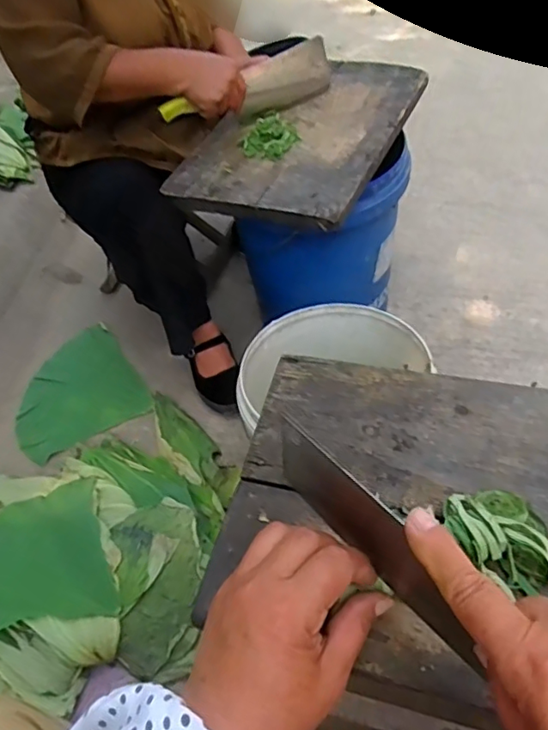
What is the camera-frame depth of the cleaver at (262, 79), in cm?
89.7
